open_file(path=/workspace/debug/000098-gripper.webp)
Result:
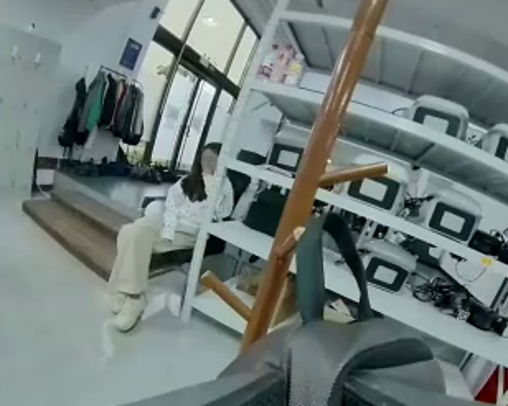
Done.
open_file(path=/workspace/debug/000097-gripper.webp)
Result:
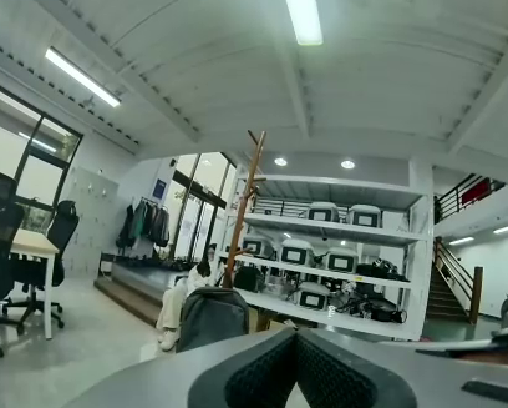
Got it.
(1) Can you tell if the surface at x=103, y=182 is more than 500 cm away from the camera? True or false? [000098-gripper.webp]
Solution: False.
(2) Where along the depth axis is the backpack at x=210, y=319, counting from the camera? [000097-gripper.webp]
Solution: 70 cm.
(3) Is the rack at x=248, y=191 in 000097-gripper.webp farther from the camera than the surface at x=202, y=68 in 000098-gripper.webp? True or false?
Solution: False.
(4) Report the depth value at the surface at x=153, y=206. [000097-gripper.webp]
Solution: 438 cm.
